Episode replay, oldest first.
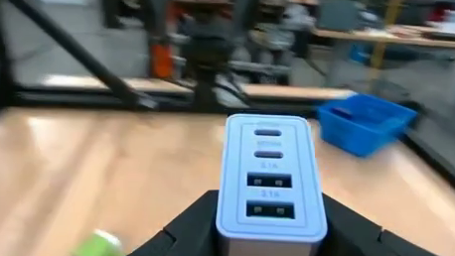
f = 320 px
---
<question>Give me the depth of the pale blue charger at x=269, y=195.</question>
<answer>8.7 cm</answer>
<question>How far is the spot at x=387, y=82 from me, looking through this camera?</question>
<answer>333.0 cm</answer>
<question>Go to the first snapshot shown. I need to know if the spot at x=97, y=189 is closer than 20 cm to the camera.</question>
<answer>no</answer>
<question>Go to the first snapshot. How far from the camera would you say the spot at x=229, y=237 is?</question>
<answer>7.9 cm</answer>
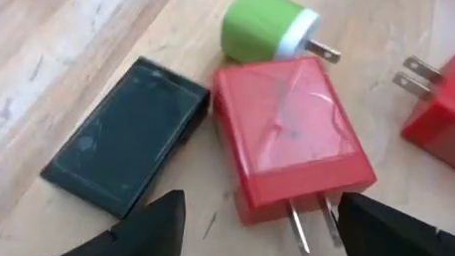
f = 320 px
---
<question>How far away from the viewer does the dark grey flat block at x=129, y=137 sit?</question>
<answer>11.7 cm</answer>
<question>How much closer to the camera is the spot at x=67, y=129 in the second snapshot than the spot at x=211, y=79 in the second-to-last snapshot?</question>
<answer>46.9 cm</answer>
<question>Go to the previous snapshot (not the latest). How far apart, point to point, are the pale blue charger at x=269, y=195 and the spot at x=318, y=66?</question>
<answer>387.1 cm</answer>
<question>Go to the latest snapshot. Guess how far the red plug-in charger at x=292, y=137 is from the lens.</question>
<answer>11.2 cm</answer>
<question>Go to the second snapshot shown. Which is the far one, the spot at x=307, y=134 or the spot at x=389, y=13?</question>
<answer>the spot at x=389, y=13</answer>
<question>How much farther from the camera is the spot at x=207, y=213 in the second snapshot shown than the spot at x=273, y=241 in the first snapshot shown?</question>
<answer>4.2 cm</answer>
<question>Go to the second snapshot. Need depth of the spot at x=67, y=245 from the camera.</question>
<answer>11.2 cm</answer>
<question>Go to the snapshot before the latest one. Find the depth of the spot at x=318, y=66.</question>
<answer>374.7 cm</answer>
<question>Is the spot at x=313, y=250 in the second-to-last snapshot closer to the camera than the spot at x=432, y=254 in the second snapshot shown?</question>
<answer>no</answer>
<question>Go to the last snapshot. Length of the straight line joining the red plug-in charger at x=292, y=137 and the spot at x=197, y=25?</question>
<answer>9.1 cm</answer>
